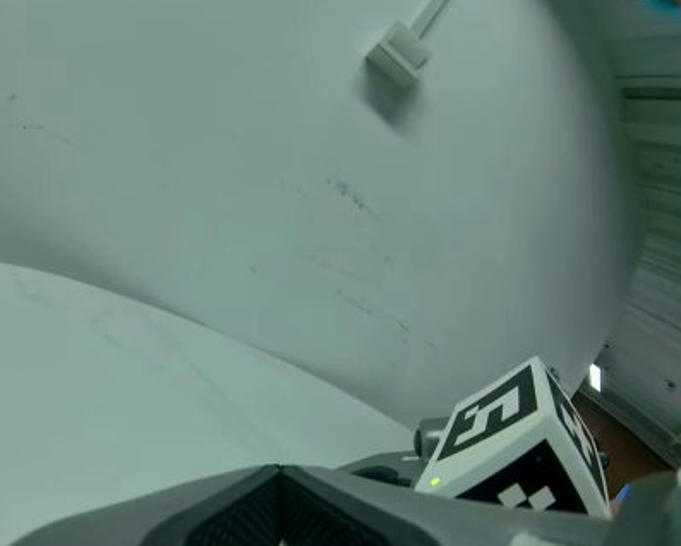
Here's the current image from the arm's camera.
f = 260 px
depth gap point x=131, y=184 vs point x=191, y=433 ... 130 mm.
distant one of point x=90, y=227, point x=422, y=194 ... Point x=422, y=194.
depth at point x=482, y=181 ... 559 mm.
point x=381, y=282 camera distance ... 504 mm.
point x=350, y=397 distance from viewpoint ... 496 mm.
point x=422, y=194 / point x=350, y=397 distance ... 418 mm.
